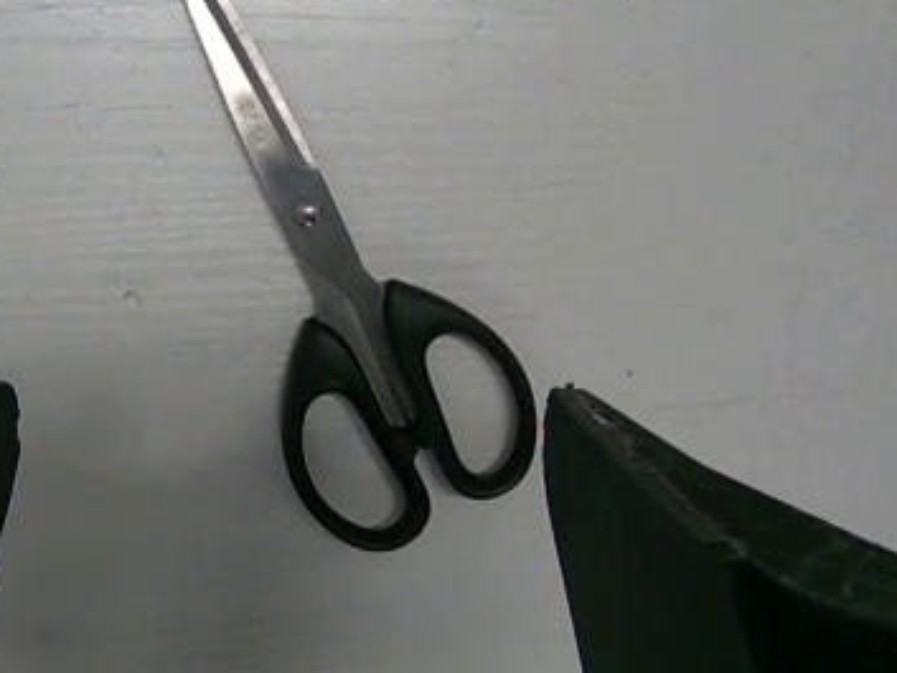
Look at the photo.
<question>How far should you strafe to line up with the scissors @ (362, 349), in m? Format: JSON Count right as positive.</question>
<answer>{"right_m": 0.018}</answer>
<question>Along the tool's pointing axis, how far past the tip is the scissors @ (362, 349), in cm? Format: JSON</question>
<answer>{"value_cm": 6.6}</answer>
